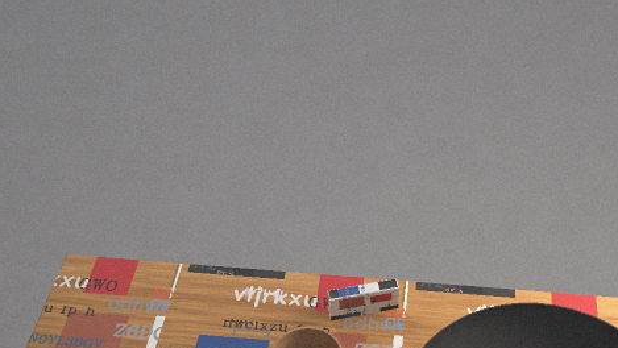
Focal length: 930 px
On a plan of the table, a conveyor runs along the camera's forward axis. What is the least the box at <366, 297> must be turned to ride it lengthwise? 84 deg
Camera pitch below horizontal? 45 deg
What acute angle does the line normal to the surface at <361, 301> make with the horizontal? 1 deg
